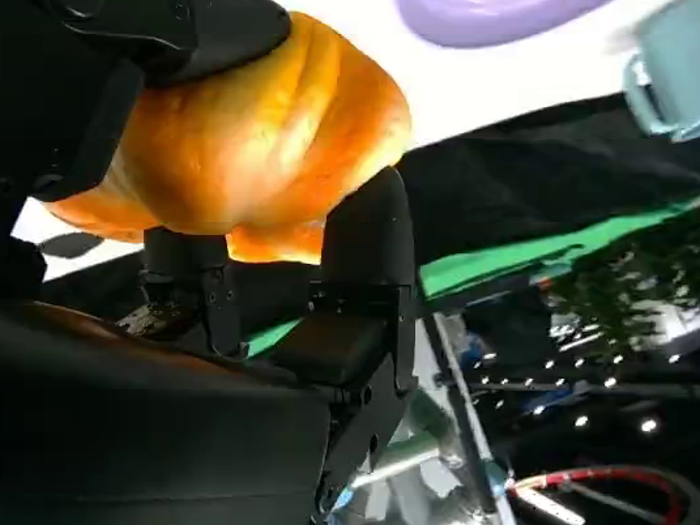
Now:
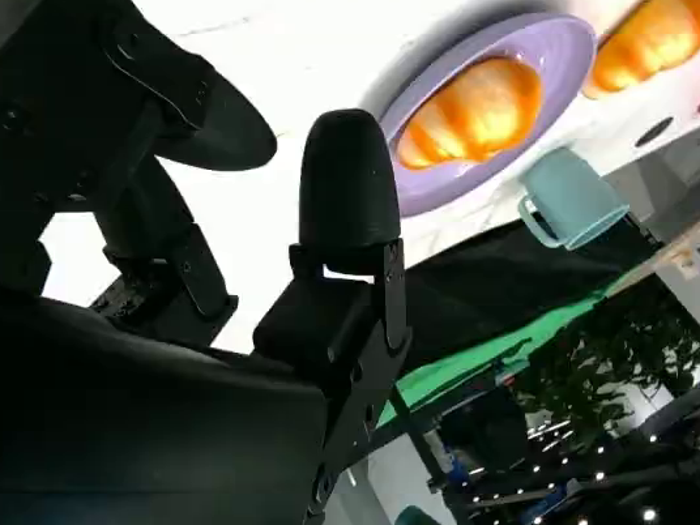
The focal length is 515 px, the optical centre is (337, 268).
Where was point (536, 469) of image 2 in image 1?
[548, 365]
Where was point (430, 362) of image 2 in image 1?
[465, 251]
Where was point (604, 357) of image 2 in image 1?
[650, 273]
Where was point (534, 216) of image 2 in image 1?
[643, 88]
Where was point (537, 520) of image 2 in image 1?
[538, 410]
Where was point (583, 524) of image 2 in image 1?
[581, 421]
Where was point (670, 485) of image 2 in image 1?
[678, 403]
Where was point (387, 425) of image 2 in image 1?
hidden
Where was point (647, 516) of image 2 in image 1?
[645, 426]
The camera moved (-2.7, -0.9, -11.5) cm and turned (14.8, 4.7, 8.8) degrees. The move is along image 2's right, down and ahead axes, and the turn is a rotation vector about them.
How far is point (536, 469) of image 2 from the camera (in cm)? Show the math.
In image 1: (548, 365)
Lens distortion: small
Corrected for the turn = (548, 365) rotated by (-14.8, -4.7, -8.8) degrees = (537, 474)
Disparity in y = 474 - 469 = 5 px, too small to triangulate
Estimated depth ≈ 468.4 cm
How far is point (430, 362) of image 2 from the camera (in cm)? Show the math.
In image 1: (465, 251)
Lens distortion: small
Corrected for the turn = (465, 251) rotated by (-14.8, -4.7, -8.8) degrees = (429, 368)
Disparity in y = 368 - 362 = 6 px, too small to triangulate
Estimated depth ≈ 97.2 cm
